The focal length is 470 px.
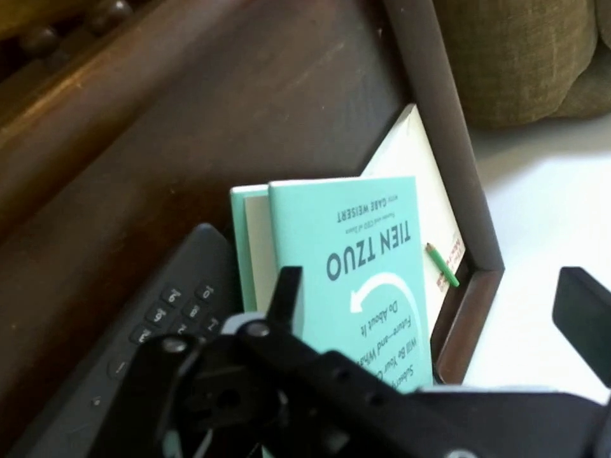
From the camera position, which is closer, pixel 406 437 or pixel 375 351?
pixel 406 437

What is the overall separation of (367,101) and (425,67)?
0.059 meters

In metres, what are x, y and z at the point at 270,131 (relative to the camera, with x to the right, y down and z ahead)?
(-0.019, -0.054, 0.263)

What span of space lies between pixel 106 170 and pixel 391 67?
231mm

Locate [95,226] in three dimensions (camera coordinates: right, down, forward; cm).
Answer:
(-8.4, -0.1, 19.5)

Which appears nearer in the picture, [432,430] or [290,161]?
[432,430]

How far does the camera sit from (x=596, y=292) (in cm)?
13.0

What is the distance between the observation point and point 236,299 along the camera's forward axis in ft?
0.721

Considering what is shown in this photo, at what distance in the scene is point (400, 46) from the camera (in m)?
0.339

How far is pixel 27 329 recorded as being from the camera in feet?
0.590

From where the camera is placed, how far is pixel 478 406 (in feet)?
0.291

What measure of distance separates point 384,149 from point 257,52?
0.132m

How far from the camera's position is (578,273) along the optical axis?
14.1 cm

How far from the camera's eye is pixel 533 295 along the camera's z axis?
22.10 inches

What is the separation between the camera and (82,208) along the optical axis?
0.624ft

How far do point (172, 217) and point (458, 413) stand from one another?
16.7 centimetres

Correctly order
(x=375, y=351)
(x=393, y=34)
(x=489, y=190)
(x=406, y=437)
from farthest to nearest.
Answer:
(x=489, y=190) → (x=393, y=34) → (x=375, y=351) → (x=406, y=437)

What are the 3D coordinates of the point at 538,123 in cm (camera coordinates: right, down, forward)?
(36.6, -16.7, 71.2)

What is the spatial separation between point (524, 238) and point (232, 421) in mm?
583

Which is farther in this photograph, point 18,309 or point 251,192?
point 251,192

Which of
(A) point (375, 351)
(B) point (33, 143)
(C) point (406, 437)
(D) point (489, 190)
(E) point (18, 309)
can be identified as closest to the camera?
(C) point (406, 437)

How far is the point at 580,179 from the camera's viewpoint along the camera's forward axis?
0.623 metres
